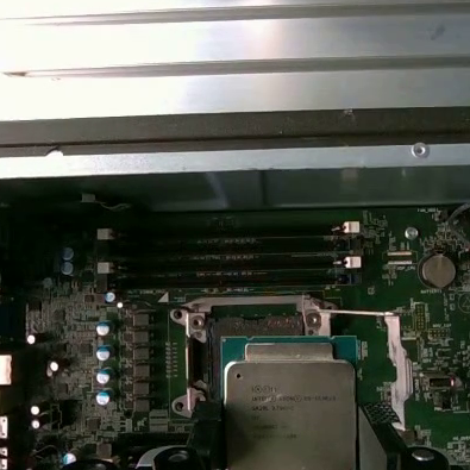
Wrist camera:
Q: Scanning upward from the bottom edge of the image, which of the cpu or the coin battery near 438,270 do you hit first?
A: The cpu
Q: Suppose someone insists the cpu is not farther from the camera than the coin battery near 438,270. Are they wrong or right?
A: Right
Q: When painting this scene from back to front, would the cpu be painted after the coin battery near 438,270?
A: Yes
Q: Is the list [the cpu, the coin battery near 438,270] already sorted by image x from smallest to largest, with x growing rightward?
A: Yes
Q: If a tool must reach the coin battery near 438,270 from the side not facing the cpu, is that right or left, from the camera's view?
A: Right
